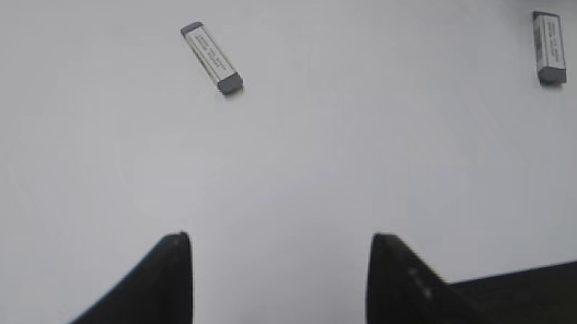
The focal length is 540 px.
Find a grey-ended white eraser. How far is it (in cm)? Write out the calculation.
Location: (547, 24)
Endpoints: (536, 48), (563, 46)
Size in the image = √((563 - 536)² + (48 - 46)²) = 27 px
Physical size ≈ 1.9 cm
Distance from the camera = focal length · physical size / size in the image = 540 · 1.9 / 27 = 38.0 cm
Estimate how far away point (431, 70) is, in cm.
38.1
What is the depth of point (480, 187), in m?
0.345
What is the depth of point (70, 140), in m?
0.346
